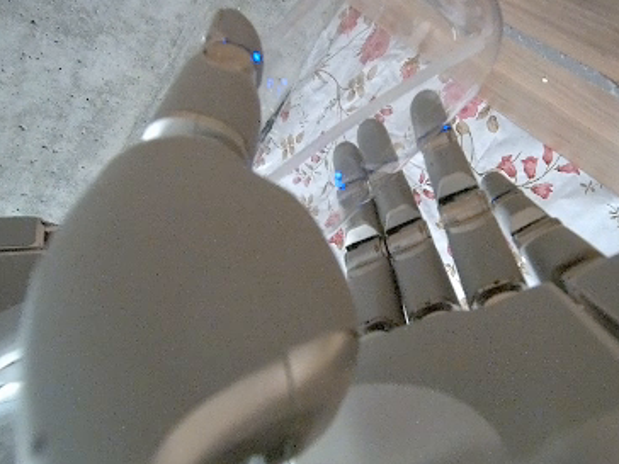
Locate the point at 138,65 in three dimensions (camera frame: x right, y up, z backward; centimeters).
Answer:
(-29.0, 26.7, -69.7)

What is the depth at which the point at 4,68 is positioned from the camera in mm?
619

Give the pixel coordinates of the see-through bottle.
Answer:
(408, 11)

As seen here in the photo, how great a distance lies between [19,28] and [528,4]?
681mm

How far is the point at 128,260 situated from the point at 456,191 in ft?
0.315

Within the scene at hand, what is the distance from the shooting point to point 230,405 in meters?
0.044

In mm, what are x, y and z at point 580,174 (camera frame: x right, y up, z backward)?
(324, 63, -412)

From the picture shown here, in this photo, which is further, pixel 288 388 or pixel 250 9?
pixel 250 9

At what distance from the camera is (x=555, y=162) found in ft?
1.414

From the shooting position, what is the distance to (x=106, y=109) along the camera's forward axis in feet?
2.366

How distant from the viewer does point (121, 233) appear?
0.052 m

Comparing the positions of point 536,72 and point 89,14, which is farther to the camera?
point 89,14

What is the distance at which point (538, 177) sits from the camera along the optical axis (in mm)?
443

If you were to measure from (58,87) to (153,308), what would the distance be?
759mm

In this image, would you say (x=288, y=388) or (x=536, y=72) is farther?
(x=536, y=72)

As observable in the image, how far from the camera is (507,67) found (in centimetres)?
29.8

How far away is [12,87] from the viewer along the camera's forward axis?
0.638 meters

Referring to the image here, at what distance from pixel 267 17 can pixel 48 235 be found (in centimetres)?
65.5
